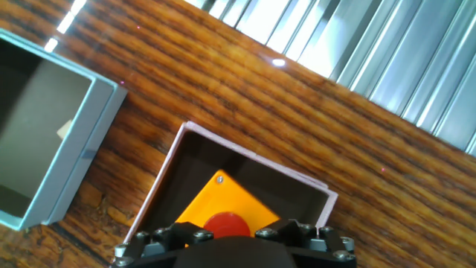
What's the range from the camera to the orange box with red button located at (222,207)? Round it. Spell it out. twenty-nine centimetres
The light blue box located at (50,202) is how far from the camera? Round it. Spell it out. thirty-two centimetres
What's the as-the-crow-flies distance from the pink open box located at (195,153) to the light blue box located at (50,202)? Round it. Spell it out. fourteen centimetres
